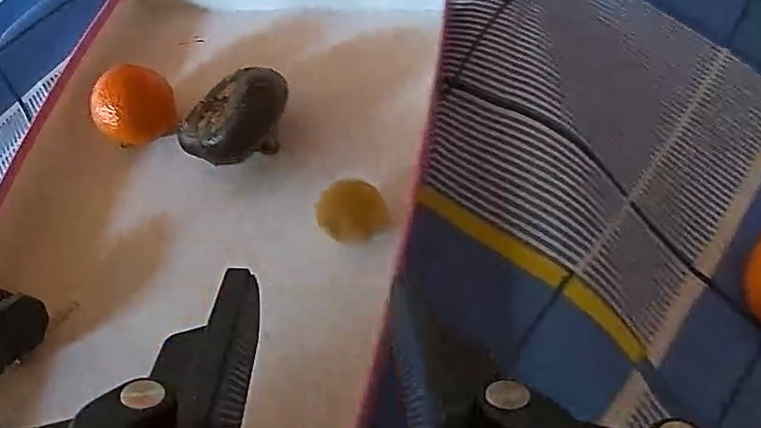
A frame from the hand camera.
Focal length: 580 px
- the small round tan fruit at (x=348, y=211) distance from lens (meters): 0.205
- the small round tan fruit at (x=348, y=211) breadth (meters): 0.025
